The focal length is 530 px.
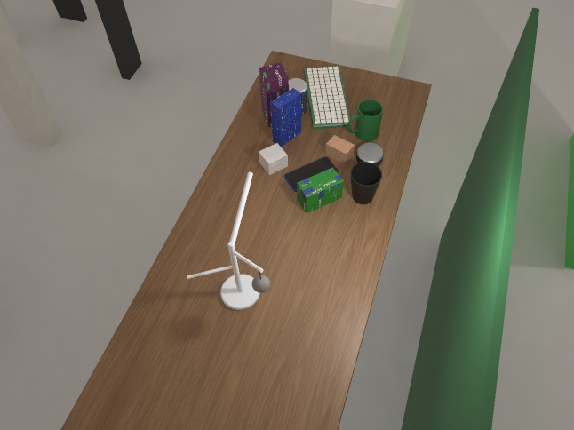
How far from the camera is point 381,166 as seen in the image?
166.5 cm

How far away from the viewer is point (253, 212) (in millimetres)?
1569

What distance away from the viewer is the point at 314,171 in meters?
1.65

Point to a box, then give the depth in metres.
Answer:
(319, 190), 1.513 metres

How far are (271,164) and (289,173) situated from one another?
0.06 m

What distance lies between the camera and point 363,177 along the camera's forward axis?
1579mm

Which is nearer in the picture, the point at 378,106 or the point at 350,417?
the point at 378,106

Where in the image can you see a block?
(273, 158)

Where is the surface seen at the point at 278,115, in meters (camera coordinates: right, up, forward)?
(-0.024, 0.301, 1.607)

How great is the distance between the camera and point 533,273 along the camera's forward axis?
8.074ft

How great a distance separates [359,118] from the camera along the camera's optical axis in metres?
1.67

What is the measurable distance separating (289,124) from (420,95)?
51.3 cm

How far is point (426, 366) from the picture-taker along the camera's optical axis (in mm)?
1786

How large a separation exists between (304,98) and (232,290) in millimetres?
702

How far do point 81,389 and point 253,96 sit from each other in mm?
1386

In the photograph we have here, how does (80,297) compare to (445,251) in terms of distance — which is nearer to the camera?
(445,251)

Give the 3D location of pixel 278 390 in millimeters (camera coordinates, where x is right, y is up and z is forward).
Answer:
(-20, -420, 1257)

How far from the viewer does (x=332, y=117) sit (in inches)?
69.76

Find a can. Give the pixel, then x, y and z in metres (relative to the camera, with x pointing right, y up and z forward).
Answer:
(370, 154), at (0.260, 0.190, 1.649)

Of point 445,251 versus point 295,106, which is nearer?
point 295,106

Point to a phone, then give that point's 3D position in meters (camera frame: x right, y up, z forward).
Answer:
(308,171), at (0.068, 0.134, 1.647)
